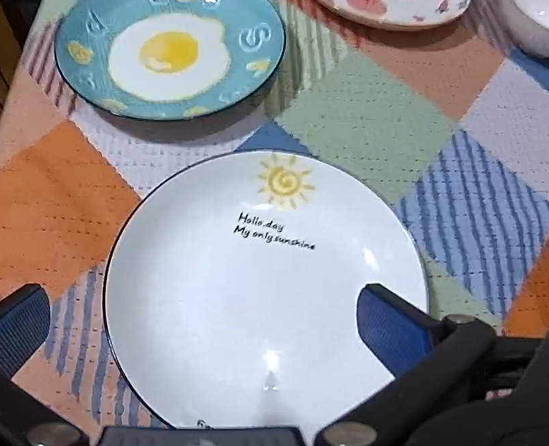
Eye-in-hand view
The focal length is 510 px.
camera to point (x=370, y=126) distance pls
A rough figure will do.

41 cm.

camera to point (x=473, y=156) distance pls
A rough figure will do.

40 cm.

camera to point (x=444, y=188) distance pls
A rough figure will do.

39 cm.

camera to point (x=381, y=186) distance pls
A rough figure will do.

38 cm.

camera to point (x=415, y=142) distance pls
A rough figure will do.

41 cm.

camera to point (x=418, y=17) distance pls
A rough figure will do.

47 cm.

